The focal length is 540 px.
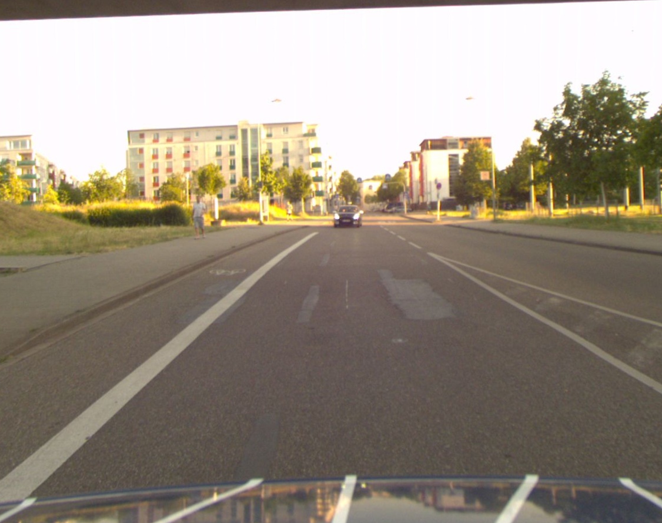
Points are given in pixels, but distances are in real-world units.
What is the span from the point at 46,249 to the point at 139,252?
310 cm

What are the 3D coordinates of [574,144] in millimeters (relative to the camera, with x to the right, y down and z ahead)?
(12924, -6171, 27254)

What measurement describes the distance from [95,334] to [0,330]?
1136 millimetres

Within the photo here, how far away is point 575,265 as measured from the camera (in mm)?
12848

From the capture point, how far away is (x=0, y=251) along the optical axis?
17.1 meters

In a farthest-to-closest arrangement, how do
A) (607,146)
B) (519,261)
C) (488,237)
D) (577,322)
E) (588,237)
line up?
(607,146), (488,237), (588,237), (519,261), (577,322)

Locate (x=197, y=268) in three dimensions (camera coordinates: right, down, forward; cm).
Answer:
(-309, 11, 1282)

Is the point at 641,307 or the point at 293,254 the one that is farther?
the point at 293,254

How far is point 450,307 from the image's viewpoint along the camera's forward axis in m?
8.32

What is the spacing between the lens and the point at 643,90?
1015 inches

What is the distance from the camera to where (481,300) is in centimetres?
882

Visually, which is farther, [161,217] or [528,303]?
[161,217]

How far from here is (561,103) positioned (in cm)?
2661

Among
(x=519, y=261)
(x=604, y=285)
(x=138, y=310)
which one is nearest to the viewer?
(x=138, y=310)

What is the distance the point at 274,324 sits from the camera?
753cm

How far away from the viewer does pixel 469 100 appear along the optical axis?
35261 mm

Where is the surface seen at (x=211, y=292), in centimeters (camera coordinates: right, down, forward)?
(-214, 54, 1001)

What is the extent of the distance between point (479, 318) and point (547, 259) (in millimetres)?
7881

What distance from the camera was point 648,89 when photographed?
25.6 m

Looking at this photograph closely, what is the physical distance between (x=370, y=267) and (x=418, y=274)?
1697 mm

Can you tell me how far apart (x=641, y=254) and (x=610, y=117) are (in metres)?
12.6

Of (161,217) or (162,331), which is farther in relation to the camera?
(161,217)

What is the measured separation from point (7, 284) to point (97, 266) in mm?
2705
